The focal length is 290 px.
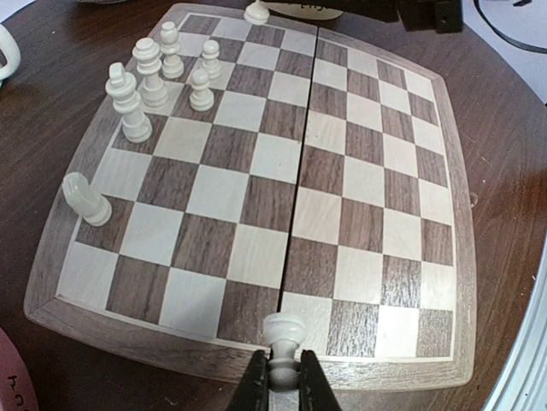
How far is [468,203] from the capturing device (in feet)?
0.644

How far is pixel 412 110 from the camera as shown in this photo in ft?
0.712

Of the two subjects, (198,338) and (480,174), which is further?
(480,174)

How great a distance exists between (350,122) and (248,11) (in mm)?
104

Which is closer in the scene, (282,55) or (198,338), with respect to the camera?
(198,338)

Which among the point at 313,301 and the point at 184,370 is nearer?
the point at 184,370

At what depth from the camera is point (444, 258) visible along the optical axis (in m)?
0.174

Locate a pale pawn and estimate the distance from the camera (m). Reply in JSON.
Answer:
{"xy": [284, 329], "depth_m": 0.093}

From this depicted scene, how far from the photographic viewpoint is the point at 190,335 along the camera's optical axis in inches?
5.08

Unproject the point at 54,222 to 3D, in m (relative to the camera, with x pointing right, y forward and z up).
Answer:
(-0.133, 0.132, -0.005)

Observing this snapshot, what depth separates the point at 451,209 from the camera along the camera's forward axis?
0.190 meters

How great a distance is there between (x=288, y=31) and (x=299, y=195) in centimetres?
16.2

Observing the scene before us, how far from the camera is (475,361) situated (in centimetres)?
17.7

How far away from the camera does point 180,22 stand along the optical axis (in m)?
0.205

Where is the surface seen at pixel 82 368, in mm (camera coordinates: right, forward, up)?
(-121, 128, -93)

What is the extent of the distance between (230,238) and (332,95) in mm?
131

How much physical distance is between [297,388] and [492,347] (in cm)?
21.2

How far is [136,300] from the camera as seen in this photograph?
0.129m
